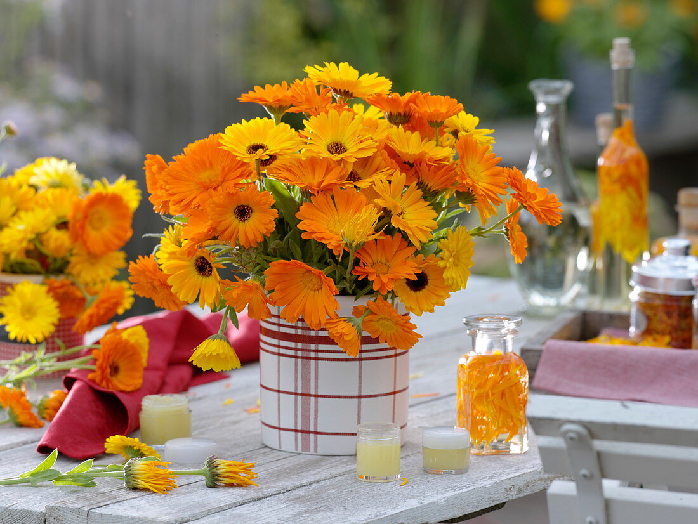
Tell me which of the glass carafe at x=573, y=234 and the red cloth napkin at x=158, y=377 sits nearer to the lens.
The red cloth napkin

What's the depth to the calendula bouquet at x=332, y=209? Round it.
1.2 metres

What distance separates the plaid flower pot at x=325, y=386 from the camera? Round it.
1.2 metres

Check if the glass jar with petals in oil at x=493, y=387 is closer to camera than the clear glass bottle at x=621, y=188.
Yes

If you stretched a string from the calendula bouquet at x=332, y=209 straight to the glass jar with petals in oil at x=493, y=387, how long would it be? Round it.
0.2 metres

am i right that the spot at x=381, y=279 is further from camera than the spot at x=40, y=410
No

